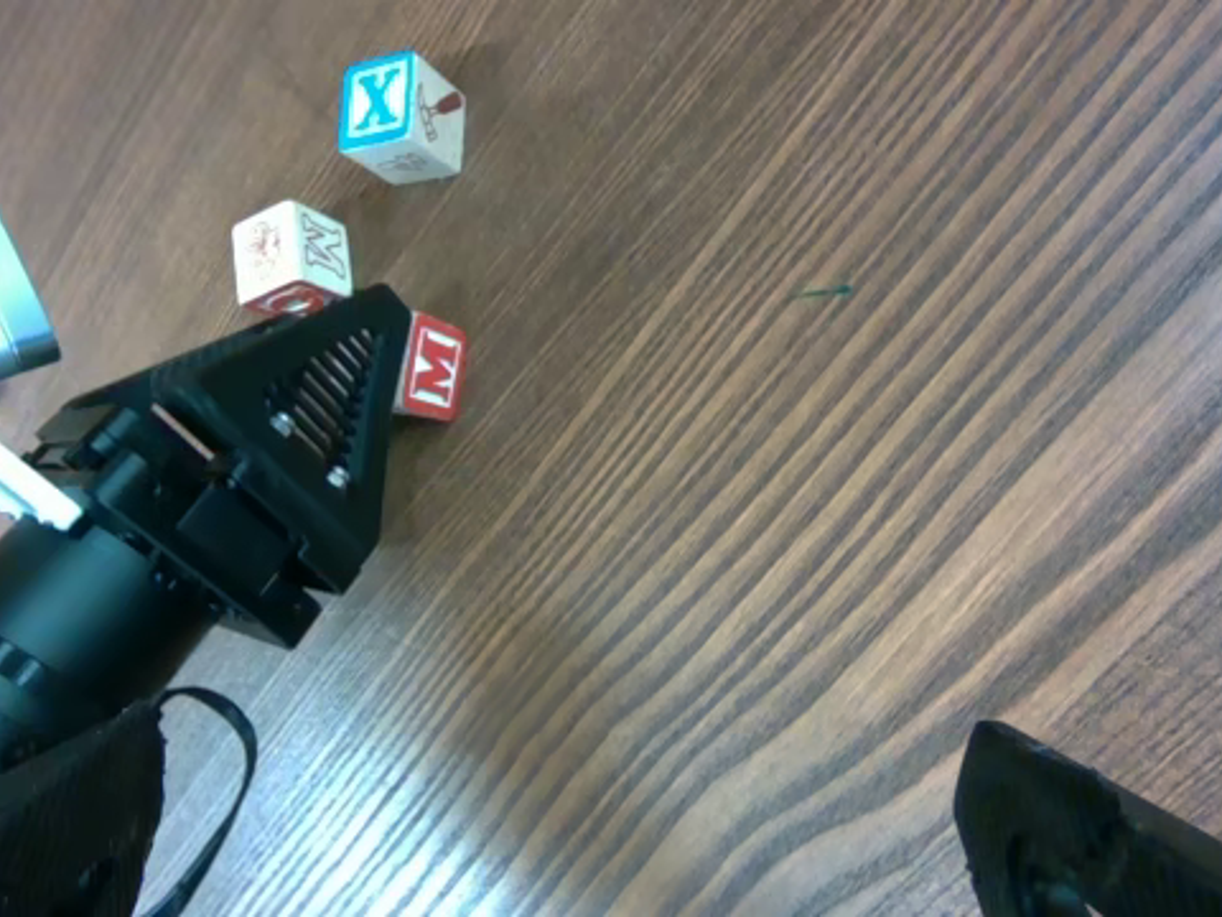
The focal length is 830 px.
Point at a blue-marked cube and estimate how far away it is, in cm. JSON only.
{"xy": [400, 131], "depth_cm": 26.0}
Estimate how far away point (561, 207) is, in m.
0.27
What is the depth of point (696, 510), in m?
0.24
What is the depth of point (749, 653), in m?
0.23
